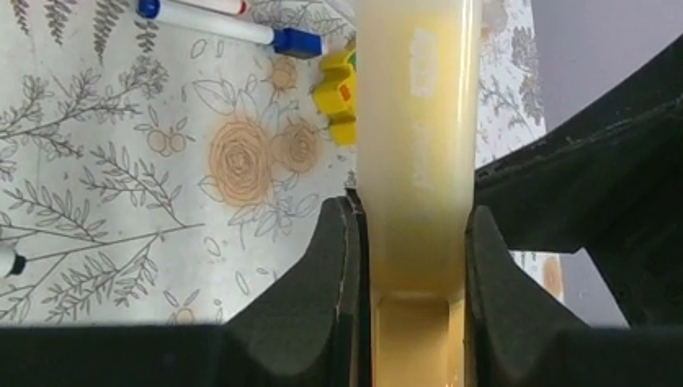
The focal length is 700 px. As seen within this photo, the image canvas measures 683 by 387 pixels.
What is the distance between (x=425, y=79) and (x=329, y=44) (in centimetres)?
28.1

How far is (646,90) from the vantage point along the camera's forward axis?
6.93 inches

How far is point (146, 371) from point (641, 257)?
189 millimetres

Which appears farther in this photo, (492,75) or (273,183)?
(492,75)

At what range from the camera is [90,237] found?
28.6cm

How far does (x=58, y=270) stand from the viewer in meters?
0.276

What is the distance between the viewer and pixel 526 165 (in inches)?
6.79

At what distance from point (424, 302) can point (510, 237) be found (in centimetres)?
6.3

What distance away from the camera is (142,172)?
30.5 centimetres

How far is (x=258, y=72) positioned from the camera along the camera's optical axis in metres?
0.358

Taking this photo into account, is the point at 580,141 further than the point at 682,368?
Yes

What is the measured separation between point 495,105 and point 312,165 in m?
0.231

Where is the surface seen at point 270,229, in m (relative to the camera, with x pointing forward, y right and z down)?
(0.359, -0.034, 0.017)

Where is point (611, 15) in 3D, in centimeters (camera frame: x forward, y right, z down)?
(64.9, 26.5, -17.4)

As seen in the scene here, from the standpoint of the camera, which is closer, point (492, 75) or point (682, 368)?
point (682, 368)

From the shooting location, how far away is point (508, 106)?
577mm

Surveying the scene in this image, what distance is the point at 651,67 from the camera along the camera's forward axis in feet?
0.587
